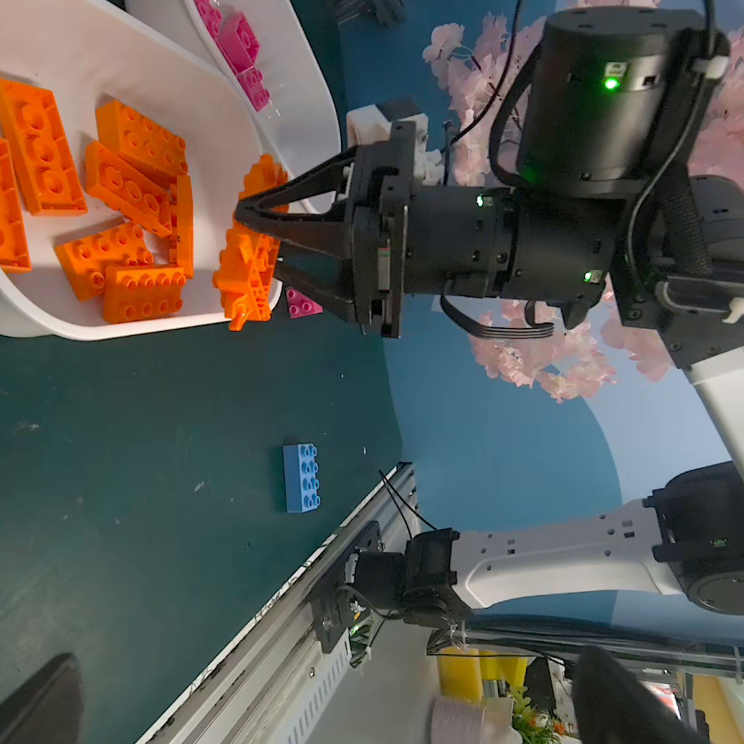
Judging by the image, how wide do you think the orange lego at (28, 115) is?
In reality, the orange lego at (28, 115) is 33 millimeters wide.
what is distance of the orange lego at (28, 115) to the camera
From the viewpoint of this photo, the orange lego at (28, 115) is 265 millimeters away.
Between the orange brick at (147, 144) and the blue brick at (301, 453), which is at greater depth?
Between the orange brick at (147, 144) and the blue brick at (301, 453), the one lying at greater depth is the blue brick.
